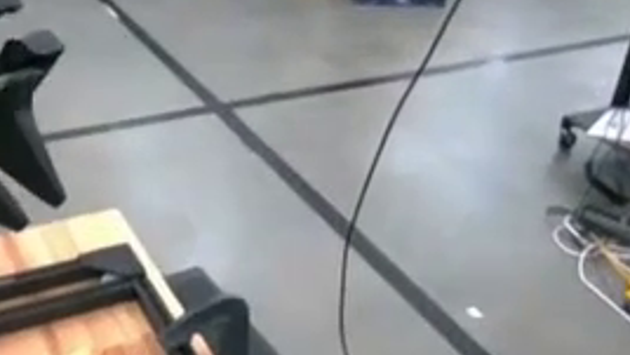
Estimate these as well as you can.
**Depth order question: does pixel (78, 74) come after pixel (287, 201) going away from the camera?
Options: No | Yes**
Yes

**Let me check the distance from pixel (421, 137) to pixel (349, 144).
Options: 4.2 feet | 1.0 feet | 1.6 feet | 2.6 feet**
1.0 feet

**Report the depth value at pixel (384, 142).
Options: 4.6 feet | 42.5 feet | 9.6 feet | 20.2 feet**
9.6 feet

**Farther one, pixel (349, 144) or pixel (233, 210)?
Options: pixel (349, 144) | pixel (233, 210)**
pixel (349, 144)

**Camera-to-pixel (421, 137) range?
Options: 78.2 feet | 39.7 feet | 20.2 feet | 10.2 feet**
10.2 feet

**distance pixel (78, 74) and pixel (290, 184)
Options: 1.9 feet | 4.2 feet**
4.2 feet

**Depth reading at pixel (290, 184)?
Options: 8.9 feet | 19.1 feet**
8.9 feet

